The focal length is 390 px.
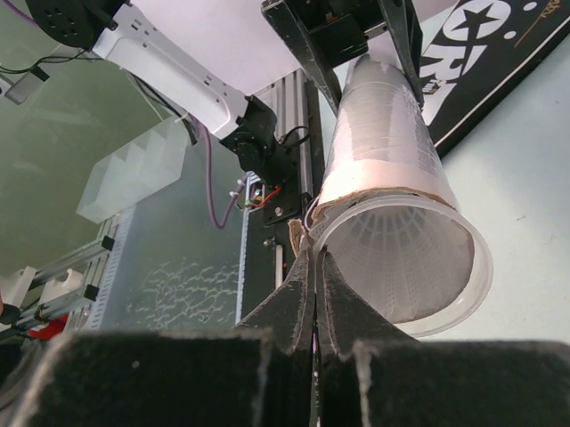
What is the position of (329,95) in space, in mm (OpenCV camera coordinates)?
(40, -102, 331)

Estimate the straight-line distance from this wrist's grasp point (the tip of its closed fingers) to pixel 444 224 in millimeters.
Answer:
58

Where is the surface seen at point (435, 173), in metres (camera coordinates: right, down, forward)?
(0.061, -0.016, 0.151)

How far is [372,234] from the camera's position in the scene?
176 mm

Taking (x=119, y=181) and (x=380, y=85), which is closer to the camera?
(x=380, y=85)

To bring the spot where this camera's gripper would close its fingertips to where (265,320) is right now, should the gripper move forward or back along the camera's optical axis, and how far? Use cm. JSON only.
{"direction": "back", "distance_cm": 6.7}

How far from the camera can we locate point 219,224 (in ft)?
2.35

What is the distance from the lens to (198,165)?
2.880 ft

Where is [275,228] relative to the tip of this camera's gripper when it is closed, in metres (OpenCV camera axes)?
(-0.026, 0.007, 0.473)

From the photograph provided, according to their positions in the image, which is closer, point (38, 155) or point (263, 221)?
point (263, 221)

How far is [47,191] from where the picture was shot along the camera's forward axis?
2074mm

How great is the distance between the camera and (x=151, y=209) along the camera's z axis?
2.920ft

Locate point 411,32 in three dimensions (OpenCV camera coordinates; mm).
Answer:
(104, -149, 307)

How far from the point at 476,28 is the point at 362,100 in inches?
19.34

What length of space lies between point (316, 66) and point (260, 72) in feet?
1.92

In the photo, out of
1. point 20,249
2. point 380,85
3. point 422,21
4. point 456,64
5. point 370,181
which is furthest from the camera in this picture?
point 20,249

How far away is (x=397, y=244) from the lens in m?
0.17

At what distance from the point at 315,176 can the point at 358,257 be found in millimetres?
480

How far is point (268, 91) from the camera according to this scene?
0.88 m

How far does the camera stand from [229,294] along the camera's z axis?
60.0cm

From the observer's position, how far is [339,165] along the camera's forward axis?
16.4cm

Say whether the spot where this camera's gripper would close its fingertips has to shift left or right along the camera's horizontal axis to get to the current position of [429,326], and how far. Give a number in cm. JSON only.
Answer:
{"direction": "right", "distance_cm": 4.8}

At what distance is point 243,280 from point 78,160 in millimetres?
1918

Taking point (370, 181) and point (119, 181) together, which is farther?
point (119, 181)

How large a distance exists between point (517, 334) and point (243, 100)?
46.0 cm

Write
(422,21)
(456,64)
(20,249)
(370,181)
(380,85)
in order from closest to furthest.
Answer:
1. (370,181)
2. (380,85)
3. (456,64)
4. (422,21)
5. (20,249)

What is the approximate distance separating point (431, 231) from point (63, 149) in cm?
232.9
